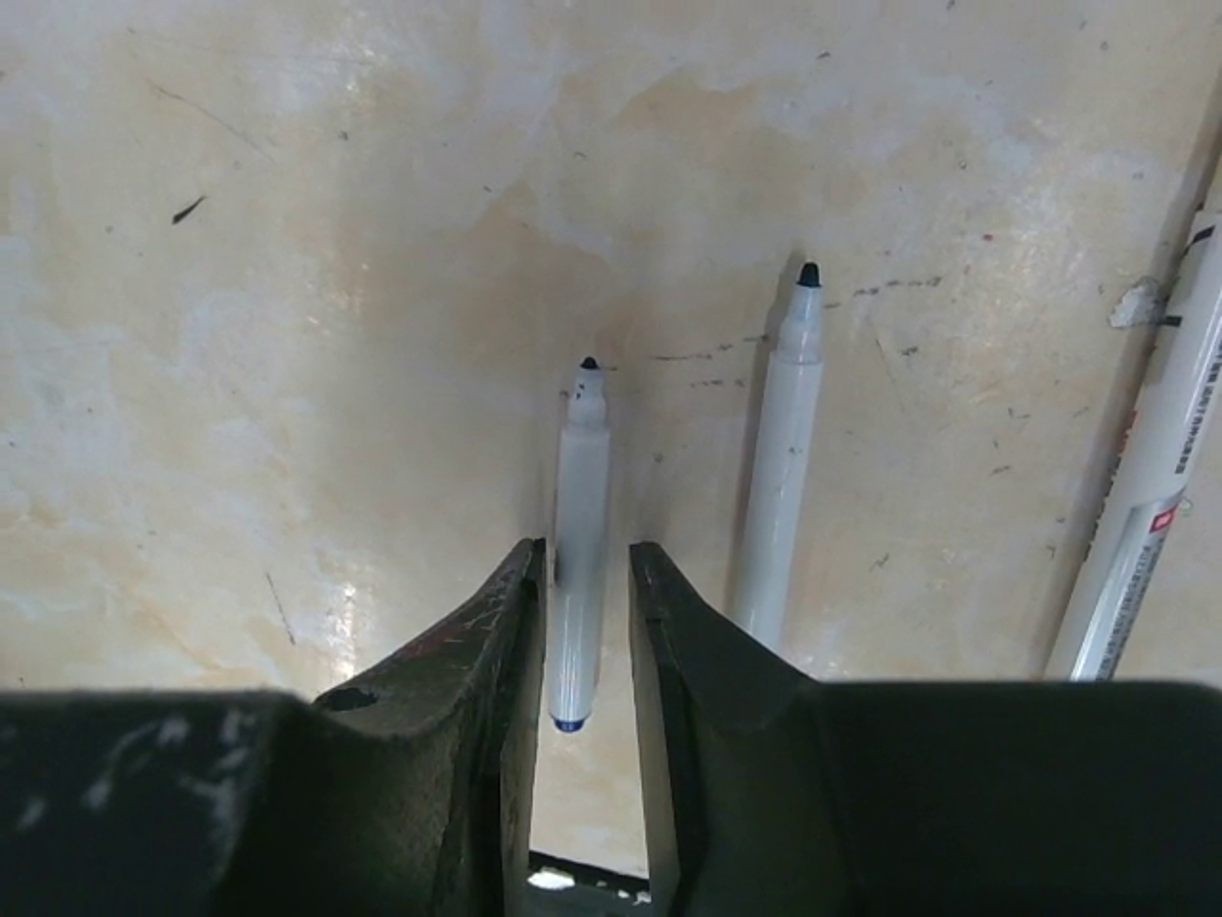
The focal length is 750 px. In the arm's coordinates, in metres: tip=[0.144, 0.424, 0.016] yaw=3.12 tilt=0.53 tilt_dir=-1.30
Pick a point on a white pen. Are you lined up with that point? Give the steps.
White pen: at (579, 568)
Going straight down, the gripper lands at: (592, 565)
Gap right in the image ≈ -0.002 m
Gap up in the image ≈ -0.001 m
Image right, in the arm's axes = (cos(yaw), sin(yaw)) = (cos(3.12), sin(3.12)) = (-1.000, 0.022)
Image up, in the arm's axes = (-sin(yaw), cos(yaw)) = (-0.022, -1.000)
Move = gap right × image right + gap up × image up = -0.002 × (-1.000, 0.022) + (-0.001) × (-0.022, -1.000) = (0.002, 0.001) m
Goal = tip + move = (0.144, 0.424) + (0.002, 0.001) = (0.146, 0.425) m
Distance to move = √(0.002² + 0.001²) = 0.002 m
Lined up (within 0.02 m)? 0.002 < 0.02, so yes
